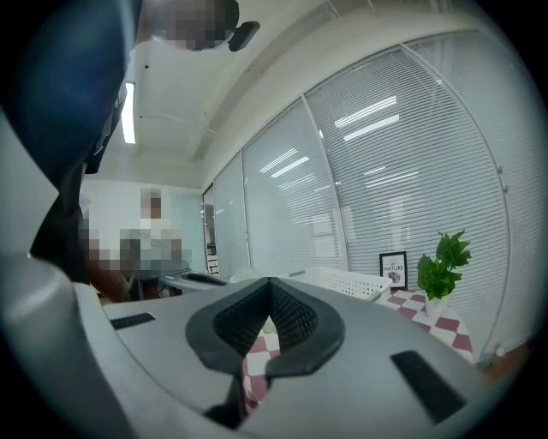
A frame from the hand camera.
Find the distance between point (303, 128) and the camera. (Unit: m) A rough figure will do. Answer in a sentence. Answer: Along the camera's viewing axis, point (303, 128) is 1.03 metres out.
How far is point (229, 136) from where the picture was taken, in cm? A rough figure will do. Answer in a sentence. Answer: Along the camera's viewing axis, point (229, 136) is 214 centimetres out.
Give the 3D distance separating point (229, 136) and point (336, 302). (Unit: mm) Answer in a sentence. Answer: distance from point (229, 136) to point (336, 302) is roughly 2714 millimetres
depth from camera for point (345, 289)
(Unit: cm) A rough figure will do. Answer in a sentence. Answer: The z-distance from the camera to point (345, 289) is 41 centimetres.
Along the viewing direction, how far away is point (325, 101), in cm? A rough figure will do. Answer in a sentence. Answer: Seen from the camera, point (325, 101) lies at a depth of 86 centimetres.
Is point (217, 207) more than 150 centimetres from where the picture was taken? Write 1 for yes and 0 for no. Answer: 1
